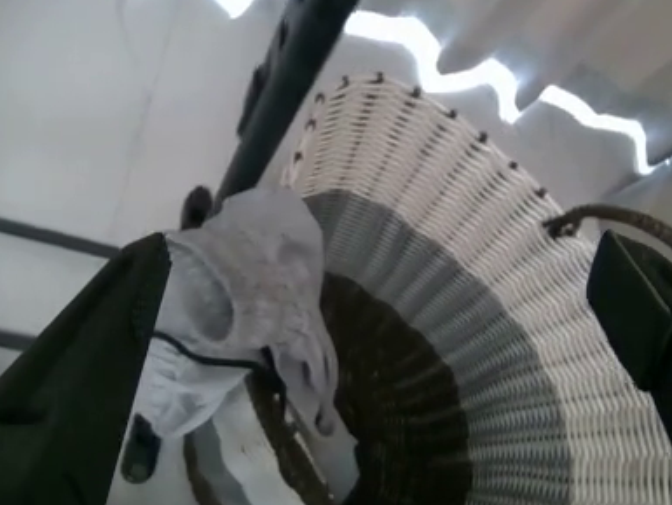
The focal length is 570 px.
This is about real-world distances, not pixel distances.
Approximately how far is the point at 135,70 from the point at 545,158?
84.5cm

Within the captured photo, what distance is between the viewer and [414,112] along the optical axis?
0.495 metres

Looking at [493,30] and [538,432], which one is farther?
[493,30]

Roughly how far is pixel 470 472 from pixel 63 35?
2.820 feet

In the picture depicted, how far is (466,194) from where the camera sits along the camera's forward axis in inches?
20.76

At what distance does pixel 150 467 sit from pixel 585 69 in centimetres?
113.2

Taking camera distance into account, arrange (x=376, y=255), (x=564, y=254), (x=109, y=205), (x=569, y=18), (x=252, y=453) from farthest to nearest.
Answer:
(x=569, y=18) > (x=109, y=205) > (x=376, y=255) > (x=564, y=254) > (x=252, y=453)

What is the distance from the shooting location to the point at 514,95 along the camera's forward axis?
1.239 m

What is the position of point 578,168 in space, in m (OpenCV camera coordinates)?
(0.542, -0.187, 1.257)

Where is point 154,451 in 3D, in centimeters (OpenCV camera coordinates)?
(-22.1, 24.2, 68.2)

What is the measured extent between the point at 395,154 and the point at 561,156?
0.852 meters

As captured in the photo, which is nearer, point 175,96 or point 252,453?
point 252,453

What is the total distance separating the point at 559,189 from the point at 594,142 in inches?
7.28

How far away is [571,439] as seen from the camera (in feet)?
1.785

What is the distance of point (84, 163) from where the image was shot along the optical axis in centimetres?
81.5

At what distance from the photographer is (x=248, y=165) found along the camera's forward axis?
16.34 inches

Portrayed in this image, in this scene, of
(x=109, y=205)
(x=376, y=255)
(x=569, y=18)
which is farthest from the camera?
(x=569, y=18)

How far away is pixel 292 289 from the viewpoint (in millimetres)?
337

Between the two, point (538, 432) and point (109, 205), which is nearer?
point (538, 432)

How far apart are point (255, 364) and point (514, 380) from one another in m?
0.384

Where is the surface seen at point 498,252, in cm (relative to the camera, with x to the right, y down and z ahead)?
(15.7, 0.0, 54.4)

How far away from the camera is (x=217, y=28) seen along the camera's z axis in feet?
3.323

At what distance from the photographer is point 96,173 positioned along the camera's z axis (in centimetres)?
81.6
